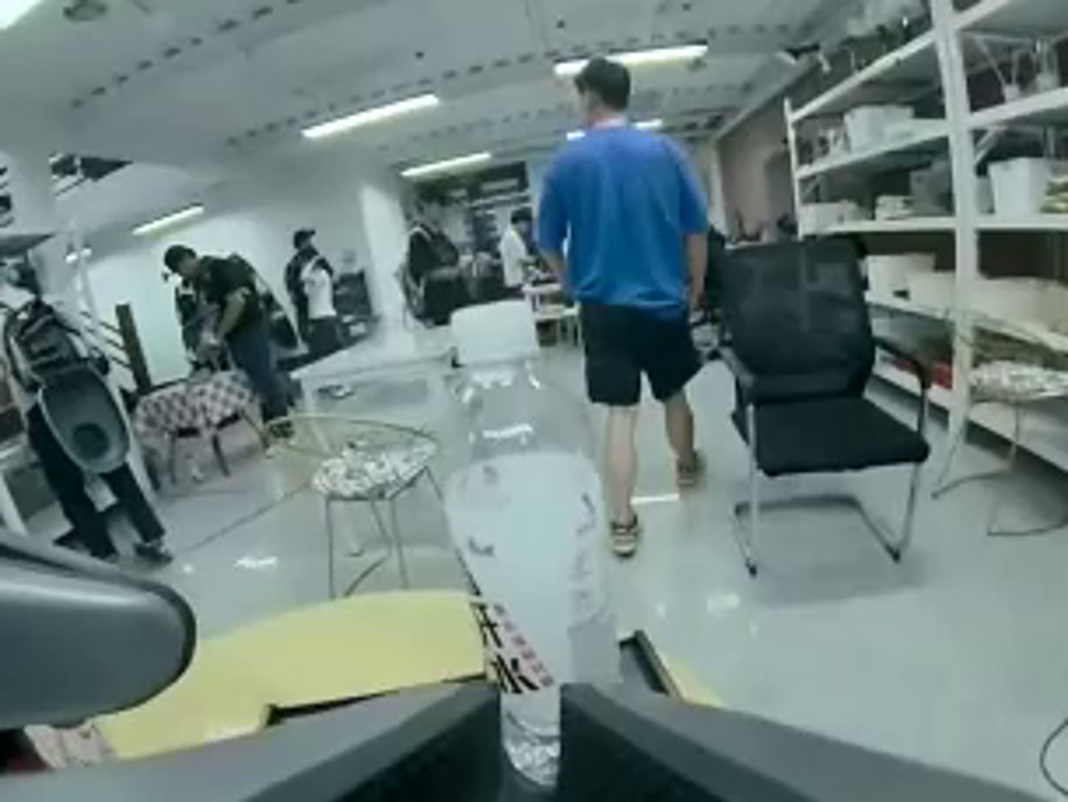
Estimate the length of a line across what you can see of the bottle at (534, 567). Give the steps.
True size: about 5.3 cm
Edge pixels: (471, 583), (603, 550)
Apparent size = sqrt((603 - 471)^2 + (583 - 550)^2) = 136 px
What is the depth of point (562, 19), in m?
3.345
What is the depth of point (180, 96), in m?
3.115
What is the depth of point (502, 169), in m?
4.691
